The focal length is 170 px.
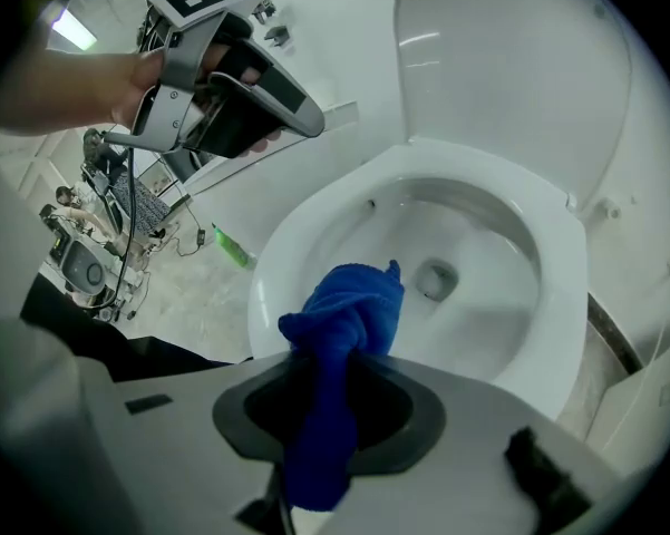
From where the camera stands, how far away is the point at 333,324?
9.5 centimetres

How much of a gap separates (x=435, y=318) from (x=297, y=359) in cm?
30.3

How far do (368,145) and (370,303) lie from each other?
1006mm

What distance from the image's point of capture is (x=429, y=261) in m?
0.368

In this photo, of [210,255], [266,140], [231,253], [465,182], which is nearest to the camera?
[266,140]

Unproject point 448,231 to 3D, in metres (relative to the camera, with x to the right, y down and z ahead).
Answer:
(0.232, -0.074, 0.304)

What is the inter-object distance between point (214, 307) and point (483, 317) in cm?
94.8

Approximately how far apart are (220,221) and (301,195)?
30.6 cm

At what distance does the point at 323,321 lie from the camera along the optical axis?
0.310ft

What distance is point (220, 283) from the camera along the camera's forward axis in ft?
2.510

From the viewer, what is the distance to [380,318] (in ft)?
0.329

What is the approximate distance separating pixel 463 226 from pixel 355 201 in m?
0.228

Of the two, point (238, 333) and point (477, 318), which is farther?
point (238, 333)

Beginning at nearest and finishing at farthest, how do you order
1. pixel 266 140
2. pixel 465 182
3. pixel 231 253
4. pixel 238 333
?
pixel 266 140
pixel 465 182
pixel 238 333
pixel 231 253

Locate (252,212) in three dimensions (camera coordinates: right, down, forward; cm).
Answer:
(-27.7, -18.7, 51.7)

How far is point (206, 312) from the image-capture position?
0.685 meters

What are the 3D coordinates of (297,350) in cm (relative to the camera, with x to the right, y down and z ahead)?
(-2.3, 5.1, 9.5)

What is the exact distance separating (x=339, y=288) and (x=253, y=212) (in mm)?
536

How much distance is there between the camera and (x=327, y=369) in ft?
0.298

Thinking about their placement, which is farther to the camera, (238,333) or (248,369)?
(238,333)

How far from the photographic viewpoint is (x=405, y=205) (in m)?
0.308

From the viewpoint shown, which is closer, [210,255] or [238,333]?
[238,333]

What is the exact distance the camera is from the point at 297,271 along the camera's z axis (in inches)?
7.08
